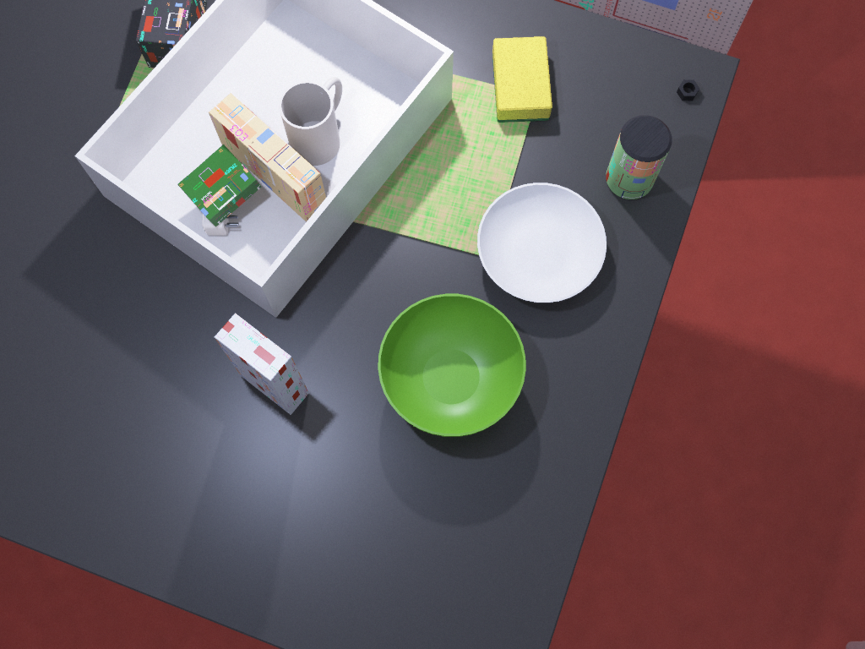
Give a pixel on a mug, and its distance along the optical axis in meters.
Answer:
(311, 111), 1.422 meters

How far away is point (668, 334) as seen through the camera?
7.638 feet

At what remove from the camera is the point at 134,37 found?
149.9 cm

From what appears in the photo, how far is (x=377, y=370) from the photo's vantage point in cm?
134.8

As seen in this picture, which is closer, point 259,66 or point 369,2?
point 369,2

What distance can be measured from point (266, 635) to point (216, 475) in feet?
0.674

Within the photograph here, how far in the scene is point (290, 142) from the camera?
139.6 cm

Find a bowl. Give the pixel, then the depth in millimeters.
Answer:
(541, 242), 1394 millimeters

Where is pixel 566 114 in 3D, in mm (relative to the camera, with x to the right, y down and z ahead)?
(188, -295, 1461)

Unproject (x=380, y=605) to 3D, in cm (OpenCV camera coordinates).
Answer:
(-6.3, 34.0, 125.9)

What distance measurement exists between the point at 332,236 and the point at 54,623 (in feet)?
4.086

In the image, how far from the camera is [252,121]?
1349mm

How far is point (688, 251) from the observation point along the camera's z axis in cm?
238.8

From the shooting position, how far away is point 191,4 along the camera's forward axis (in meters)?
1.436

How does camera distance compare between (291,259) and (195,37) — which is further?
(195,37)

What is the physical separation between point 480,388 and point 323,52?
1.768 feet

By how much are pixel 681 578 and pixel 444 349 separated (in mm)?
1078

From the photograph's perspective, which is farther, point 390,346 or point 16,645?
point 16,645

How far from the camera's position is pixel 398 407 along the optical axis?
50.61 inches
